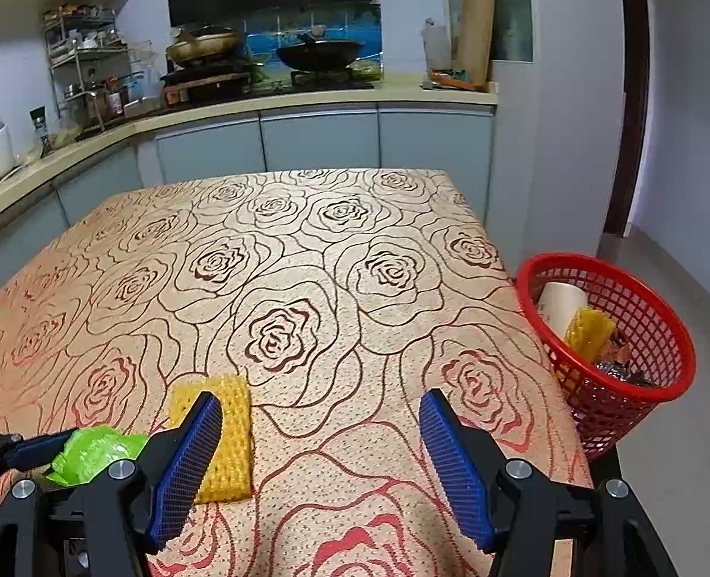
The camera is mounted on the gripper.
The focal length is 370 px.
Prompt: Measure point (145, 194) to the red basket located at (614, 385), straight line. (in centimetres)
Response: Approx. 72.3 centimetres

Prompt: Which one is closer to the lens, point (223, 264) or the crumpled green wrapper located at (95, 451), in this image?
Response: The crumpled green wrapper located at (95, 451)

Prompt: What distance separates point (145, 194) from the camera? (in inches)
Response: Approx. 22.8 inches

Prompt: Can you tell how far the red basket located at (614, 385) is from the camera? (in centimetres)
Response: Approx. 20.5 centimetres

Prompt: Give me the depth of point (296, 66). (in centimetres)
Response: Approx. 111.3 centimetres

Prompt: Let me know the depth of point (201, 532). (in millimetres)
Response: Approx. 138 millimetres

